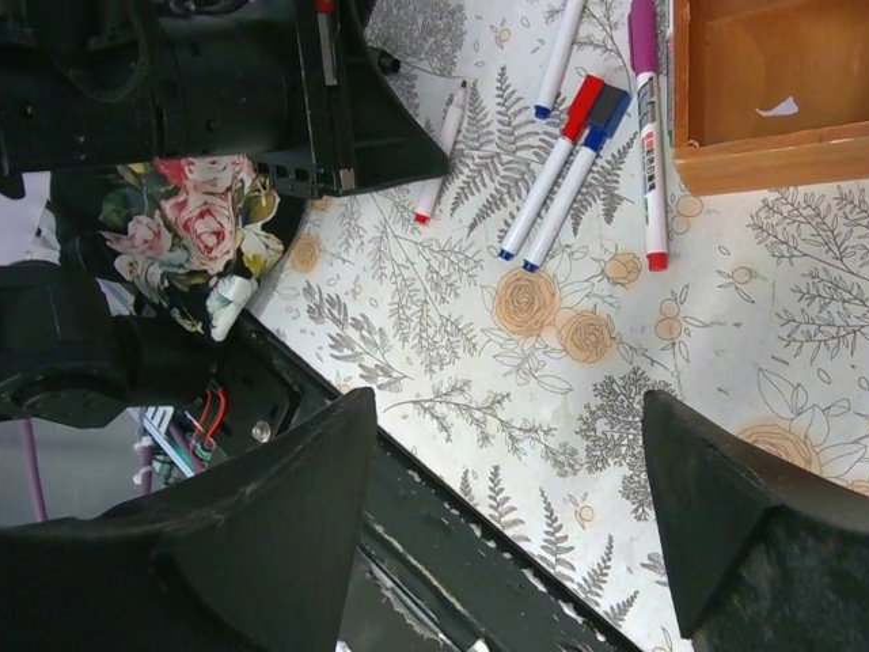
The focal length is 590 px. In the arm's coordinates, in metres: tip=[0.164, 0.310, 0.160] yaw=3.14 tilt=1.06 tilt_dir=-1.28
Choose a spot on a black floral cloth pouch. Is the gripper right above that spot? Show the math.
Black floral cloth pouch: at (177, 227)
Spot straight below the gripper: (662, 398)
Offset right in the image ≈ -0.330 m
Offset up in the image ≈ 0.120 m
Image right, in the arm's axes = (cos(yaw), sin(yaw)) = (cos(3.14), sin(3.14)) = (-1.000, 0.002)
Image up, in the arm's axes = (-sin(yaw), cos(yaw)) = (-0.002, -1.000)
Move = offset right × image right + offset up × image up = -0.330 × (-1.000, 0.002) + 0.120 × (-0.002, -1.000) = (0.330, -0.121) m
Goal = tip + move = (0.164, 0.310) + (0.330, -0.121) = (0.494, 0.189) m
Distance to move = √(0.330² + (-0.121)²) = 0.351 m
Lined up (within 0.02 m)? 0.351 ≥ 0.02, so no
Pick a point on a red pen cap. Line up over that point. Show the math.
Red pen cap: at (592, 84)
Spot straight below the gripper: (662, 398)
Offset right in the image ≈ -0.027 m
Offset up in the image ≈ 0.161 m
Image right, in the arm's axes = (cos(yaw), sin(yaw)) = (cos(3.14), sin(3.14)) = (-1.000, 0.002)
Image up, in the arm's axes = (-sin(yaw), cos(yaw)) = (-0.002, -1.000)
Move = offset right × image right + offset up × image up = -0.027 × (-1.000, 0.002) + 0.161 × (-0.002, -1.000) = (0.027, -0.161) m
Goal = tip + move = (0.164, 0.310) + (0.027, -0.161) = (0.191, 0.149) m
Distance to move = √(0.027² + (-0.161)²) = 0.163 m
Lined up before the move (within 0.02 m)? 0.163 ≥ 0.02, so no
